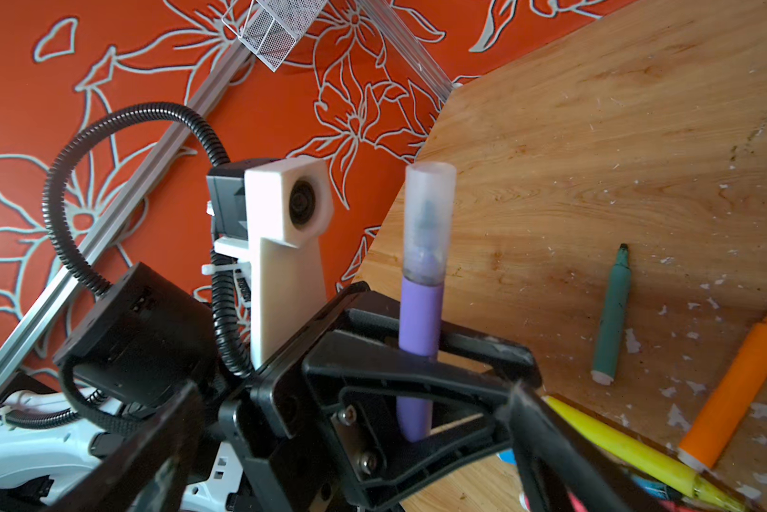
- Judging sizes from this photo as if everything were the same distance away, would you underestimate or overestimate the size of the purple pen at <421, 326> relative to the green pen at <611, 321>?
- overestimate
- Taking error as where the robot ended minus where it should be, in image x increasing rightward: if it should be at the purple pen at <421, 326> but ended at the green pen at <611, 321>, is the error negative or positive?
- positive
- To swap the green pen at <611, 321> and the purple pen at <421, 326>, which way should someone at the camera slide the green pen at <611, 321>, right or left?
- left
